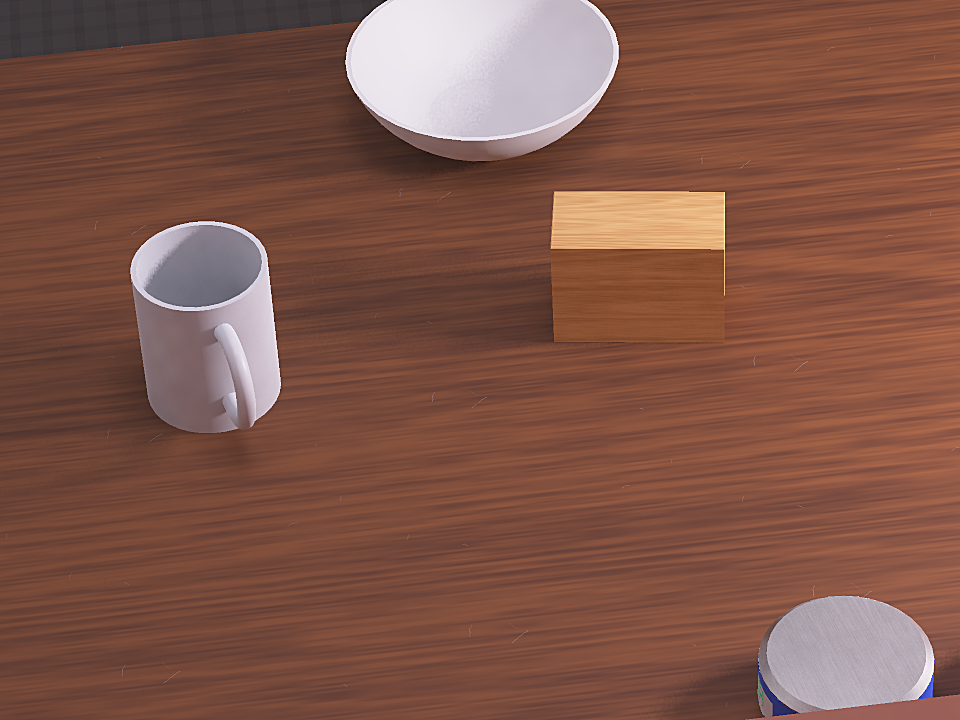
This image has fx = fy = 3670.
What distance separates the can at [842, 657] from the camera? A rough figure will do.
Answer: Looks like 177 cm.
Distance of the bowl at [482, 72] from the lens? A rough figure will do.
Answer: I'd say 218 cm.
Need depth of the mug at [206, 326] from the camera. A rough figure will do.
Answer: Roughly 191 cm from the viewpoint.
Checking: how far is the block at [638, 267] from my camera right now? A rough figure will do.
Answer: The camera is 196 cm from the block at [638, 267].
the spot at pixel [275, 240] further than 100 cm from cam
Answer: yes
